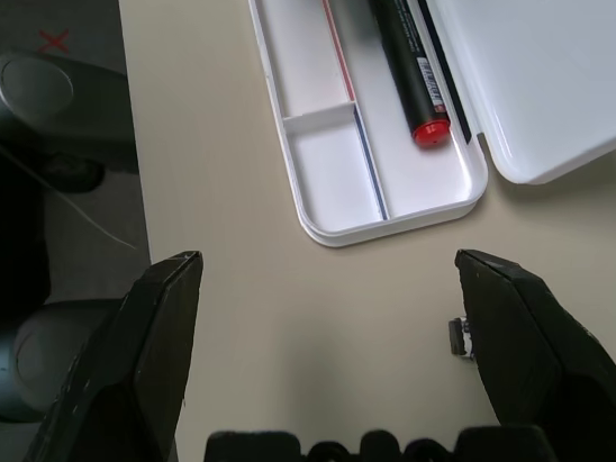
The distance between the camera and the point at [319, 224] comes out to 21 centimetres.
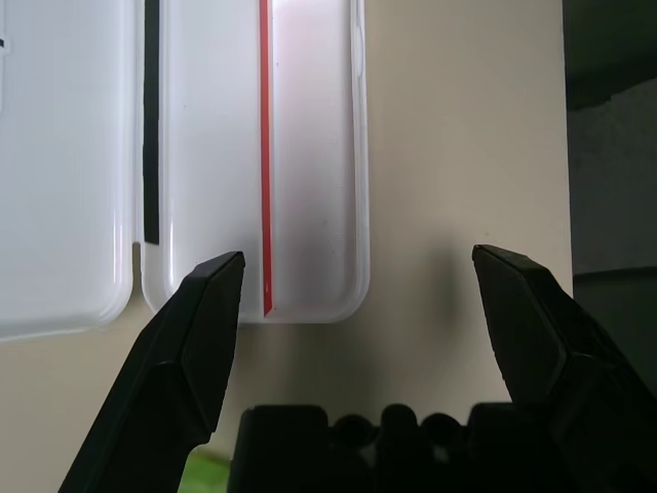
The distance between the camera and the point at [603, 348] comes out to 7 centimetres.
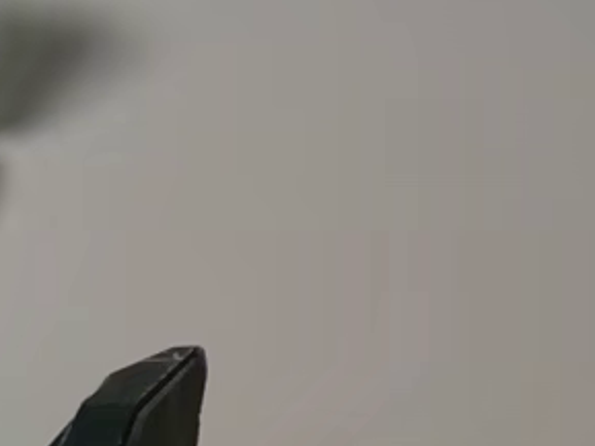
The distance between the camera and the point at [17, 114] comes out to 26 centimetres.
